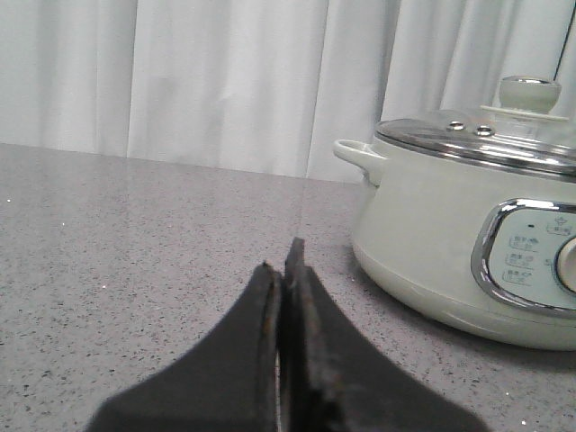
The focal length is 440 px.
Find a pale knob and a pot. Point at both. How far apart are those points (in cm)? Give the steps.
Pale knob: pixel (530, 93), depth: about 35.9 cm
Pot: pixel (450, 226), depth: about 30.7 cm
Gap across the image: about 13.3 cm
Depth gap = 35.9 - 30.7 = 5.2 cm
Straight-line distance = sqrt(gap across the image^2 + depth gap^2) = sqrt(13.3^2 + 5.2^2) = 14.3 cm
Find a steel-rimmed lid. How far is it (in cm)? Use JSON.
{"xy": [486, 139], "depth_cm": 30.8}
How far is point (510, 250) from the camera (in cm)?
28.4
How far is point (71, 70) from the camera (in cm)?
73.4
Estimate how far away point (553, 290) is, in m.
0.281
